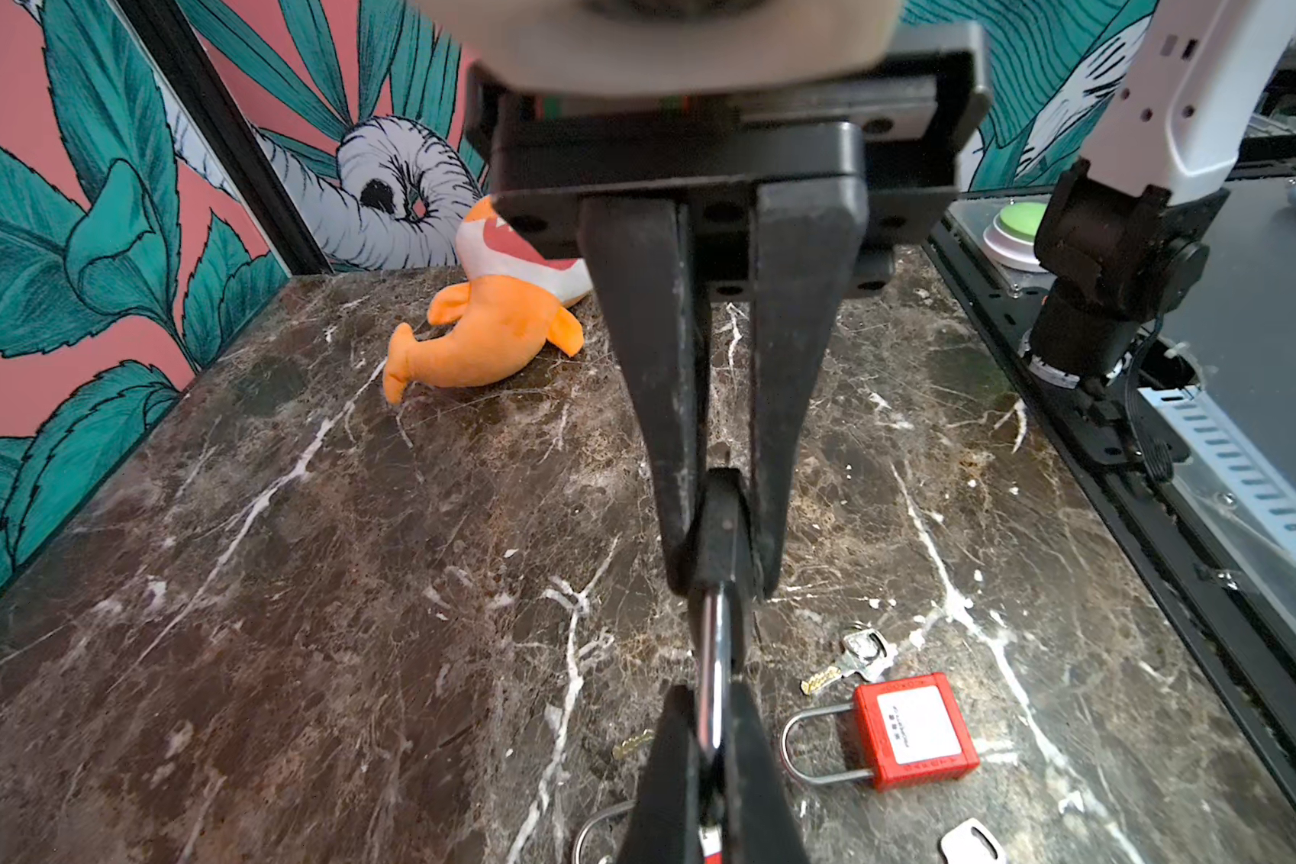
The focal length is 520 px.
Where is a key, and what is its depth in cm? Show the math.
Location: (973, 851)
Edges: (944, 854), (1005, 854)
Apparent size = 1005 − 944 = 61 px
Actual size ≈ 2.6 cm
Distance = focal length × actual size ÷ apparent size = 520 × 2.6 ÷ 61 = 22.2 cm
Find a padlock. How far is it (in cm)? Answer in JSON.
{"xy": [912, 727], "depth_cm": 23.8}
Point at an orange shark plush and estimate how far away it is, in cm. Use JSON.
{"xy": [510, 314], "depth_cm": 42.4}
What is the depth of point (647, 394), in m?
0.098
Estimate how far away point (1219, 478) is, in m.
0.342
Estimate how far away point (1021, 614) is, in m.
0.291
